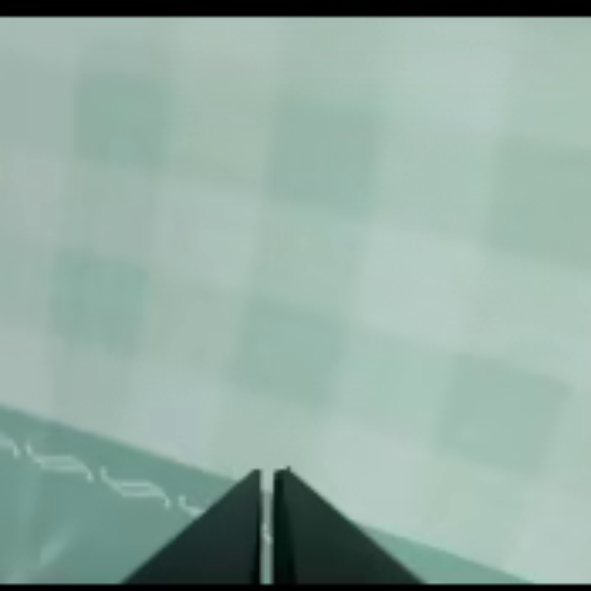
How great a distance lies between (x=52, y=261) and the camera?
1.063 ft

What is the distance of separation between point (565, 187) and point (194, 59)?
14.3 cm

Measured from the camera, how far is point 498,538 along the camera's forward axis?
0.298 m

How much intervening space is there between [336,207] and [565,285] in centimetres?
8.6

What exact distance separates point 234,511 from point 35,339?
197mm

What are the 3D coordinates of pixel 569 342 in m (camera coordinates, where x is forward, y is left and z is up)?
(0.279, -0.097, -0.017)

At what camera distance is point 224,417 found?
31.5cm

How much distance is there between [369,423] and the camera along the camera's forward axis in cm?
30.1

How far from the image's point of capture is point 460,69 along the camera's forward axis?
0.277 m

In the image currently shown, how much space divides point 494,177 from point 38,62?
183mm

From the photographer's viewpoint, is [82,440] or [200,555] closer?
[200,555]

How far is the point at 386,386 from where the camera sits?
29.7cm

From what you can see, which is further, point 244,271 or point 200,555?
point 244,271

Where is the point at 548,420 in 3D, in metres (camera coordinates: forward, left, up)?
(0.285, -0.092, -0.046)

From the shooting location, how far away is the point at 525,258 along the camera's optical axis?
0.914 ft

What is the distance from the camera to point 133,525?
331 millimetres

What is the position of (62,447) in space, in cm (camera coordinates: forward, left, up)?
(33.4, 10.3, -6.7)

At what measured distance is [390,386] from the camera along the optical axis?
11.69 inches

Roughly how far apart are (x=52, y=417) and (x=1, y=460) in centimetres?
3.5

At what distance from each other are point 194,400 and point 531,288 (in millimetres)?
139
